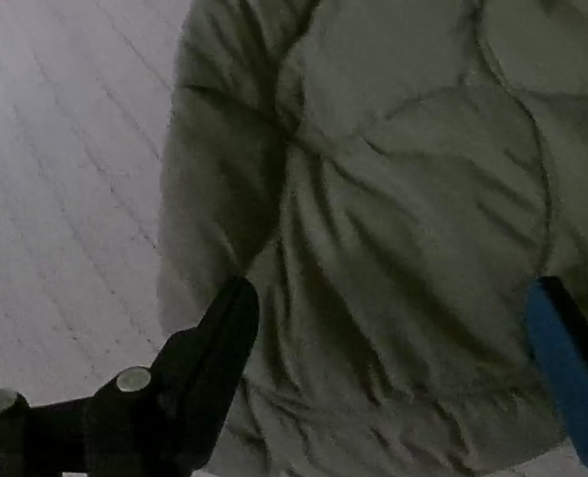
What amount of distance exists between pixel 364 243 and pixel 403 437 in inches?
2.51

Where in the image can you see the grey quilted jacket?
[470,108]

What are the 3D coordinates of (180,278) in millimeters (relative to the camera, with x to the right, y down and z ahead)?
(-40, 14, 164)

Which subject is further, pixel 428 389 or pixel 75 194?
pixel 75 194

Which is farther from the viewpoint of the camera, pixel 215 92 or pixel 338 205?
pixel 215 92

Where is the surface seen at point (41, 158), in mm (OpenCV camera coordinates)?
(-174, -46, 291)

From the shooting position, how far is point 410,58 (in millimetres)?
170

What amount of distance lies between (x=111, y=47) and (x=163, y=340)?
22.7 centimetres

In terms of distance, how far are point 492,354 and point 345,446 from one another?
2.07 inches

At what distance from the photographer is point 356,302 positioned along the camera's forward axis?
0.149 metres

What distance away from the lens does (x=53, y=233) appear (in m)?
0.263

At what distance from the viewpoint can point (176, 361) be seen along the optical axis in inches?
3.54

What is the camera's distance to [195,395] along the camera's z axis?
8.4 centimetres

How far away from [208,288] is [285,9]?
14.3 cm

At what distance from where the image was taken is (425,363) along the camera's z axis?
135 millimetres

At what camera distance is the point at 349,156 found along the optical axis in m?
0.173

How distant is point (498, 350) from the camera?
5.10 inches

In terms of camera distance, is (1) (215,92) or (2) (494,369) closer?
(2) (494,369)
